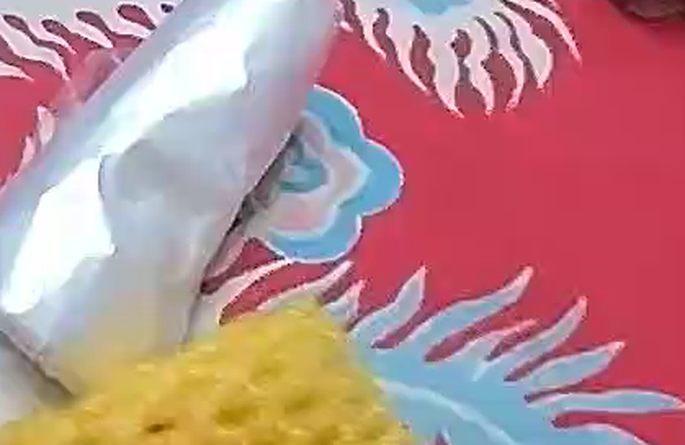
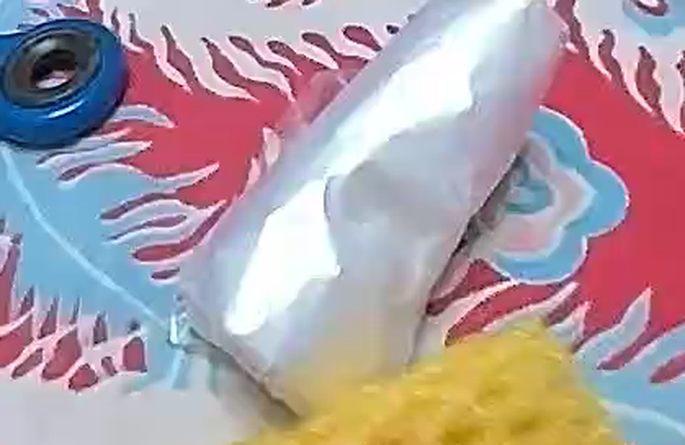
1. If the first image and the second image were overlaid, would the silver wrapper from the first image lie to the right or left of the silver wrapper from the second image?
left
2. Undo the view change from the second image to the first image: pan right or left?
left
